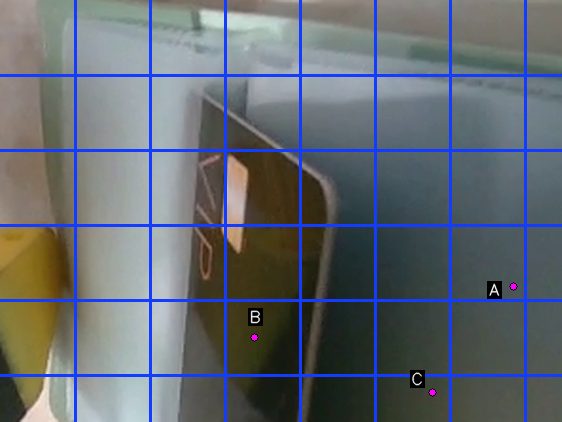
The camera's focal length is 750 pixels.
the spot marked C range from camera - 92 mm
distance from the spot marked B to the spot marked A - 33 mm
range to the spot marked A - 83 mm
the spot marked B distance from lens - 98 mm
